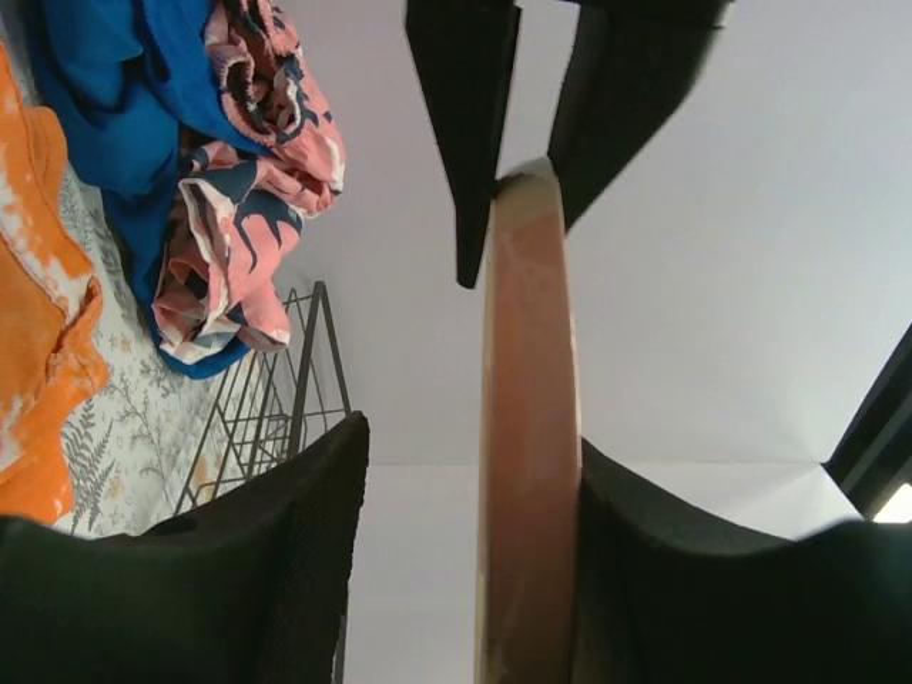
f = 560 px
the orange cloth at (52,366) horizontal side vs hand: left
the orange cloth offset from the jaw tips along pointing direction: 6 cm
